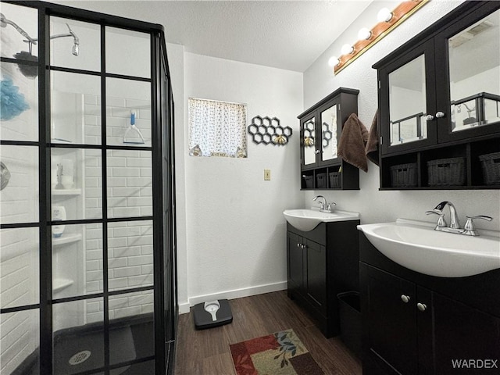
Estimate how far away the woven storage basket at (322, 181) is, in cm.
203.7
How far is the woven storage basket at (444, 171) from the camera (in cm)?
102.4
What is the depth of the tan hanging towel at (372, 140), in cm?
142.0
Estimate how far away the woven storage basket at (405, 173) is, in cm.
124.6
